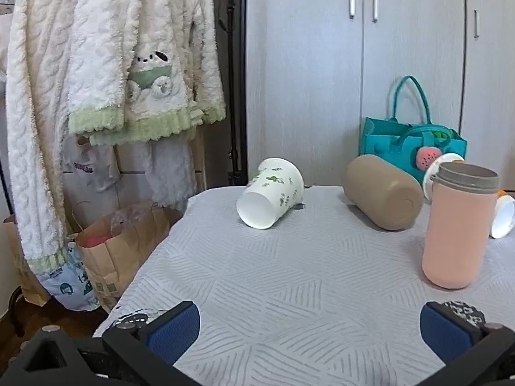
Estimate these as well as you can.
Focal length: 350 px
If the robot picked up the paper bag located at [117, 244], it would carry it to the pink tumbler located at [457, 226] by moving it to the right in the frame.
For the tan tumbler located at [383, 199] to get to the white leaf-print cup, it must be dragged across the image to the left.
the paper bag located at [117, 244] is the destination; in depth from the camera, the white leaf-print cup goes farther
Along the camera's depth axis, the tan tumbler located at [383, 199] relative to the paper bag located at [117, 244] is closer.
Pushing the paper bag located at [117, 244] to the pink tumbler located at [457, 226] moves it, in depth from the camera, closer
